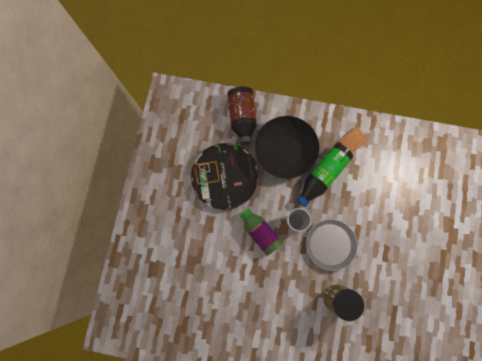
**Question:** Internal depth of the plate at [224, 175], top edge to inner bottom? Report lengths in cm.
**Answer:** 2.1

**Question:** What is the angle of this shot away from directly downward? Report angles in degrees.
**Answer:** 11

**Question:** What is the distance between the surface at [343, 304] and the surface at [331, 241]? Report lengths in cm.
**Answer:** 18.0

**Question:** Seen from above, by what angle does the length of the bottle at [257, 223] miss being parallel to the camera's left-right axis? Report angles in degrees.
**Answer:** 50

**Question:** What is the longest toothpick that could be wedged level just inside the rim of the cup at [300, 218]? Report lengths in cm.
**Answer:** 5.0

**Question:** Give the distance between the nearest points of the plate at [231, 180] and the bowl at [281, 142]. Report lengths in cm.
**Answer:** 1.1

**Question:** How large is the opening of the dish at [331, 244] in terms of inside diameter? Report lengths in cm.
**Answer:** 12.2

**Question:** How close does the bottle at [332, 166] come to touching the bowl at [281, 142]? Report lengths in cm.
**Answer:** 1.0

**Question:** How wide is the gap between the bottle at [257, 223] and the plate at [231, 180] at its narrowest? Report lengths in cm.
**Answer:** 1.7

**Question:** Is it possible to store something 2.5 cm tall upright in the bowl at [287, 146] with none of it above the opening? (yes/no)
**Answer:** yes

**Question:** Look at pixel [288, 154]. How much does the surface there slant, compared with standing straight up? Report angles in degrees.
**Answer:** 90

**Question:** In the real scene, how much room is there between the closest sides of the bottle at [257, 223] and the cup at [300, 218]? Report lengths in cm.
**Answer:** 3.5

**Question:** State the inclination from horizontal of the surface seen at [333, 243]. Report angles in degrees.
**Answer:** 0

